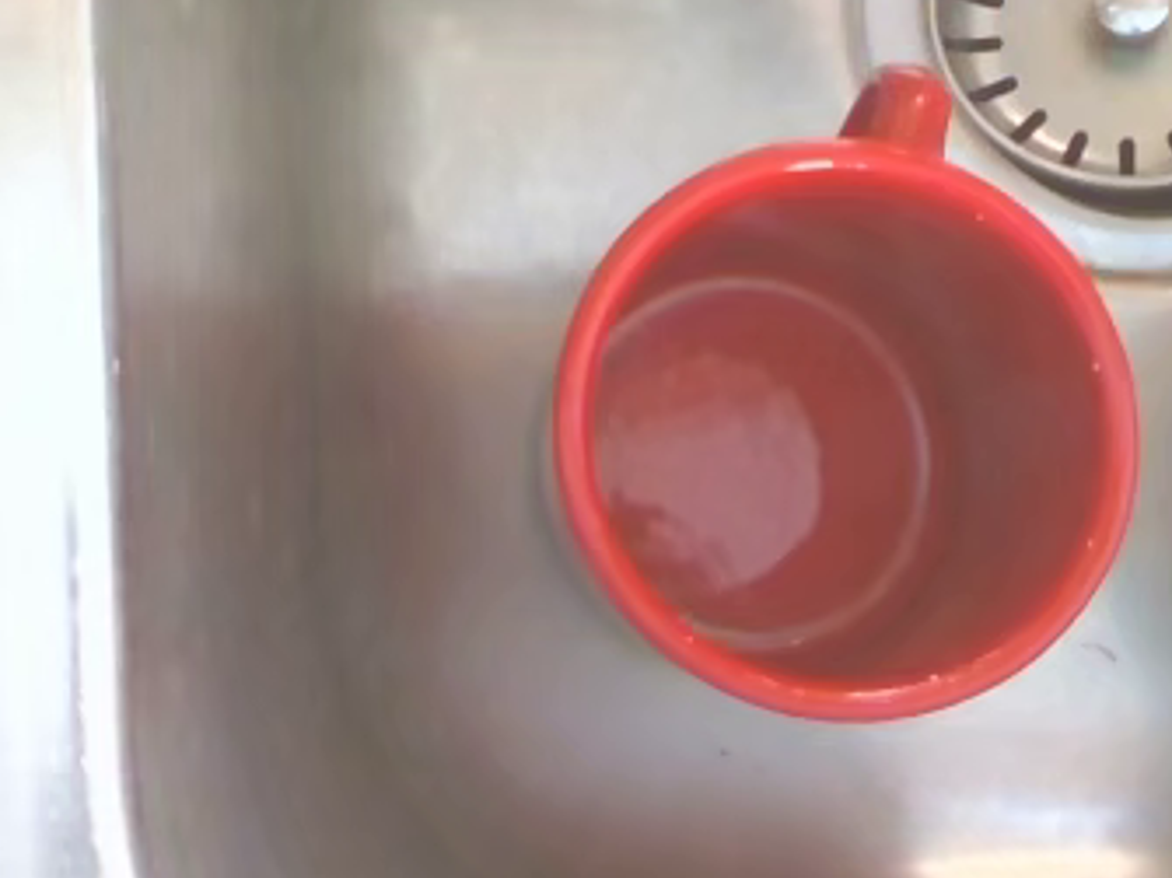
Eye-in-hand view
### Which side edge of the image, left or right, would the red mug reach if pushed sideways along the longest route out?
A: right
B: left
B

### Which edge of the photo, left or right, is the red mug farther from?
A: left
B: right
A

